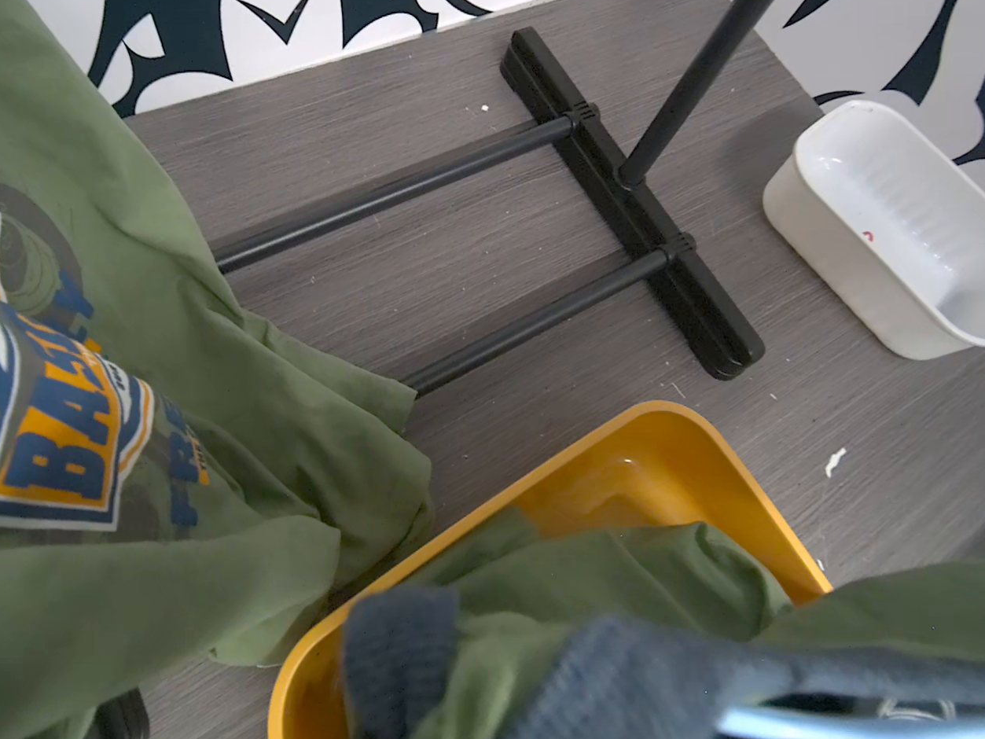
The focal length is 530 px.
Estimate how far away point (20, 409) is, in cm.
13.8
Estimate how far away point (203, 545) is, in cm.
16.8
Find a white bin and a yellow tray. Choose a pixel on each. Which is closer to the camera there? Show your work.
White bin: pixel (931, 265), depth ≈ 56.4 cm
Yellow tray: pixel (654, 471), depth ≈ 42.7 cm
Compare the depths: 42.7 < 56.4
Closer: yellow tray
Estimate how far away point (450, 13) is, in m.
0.591
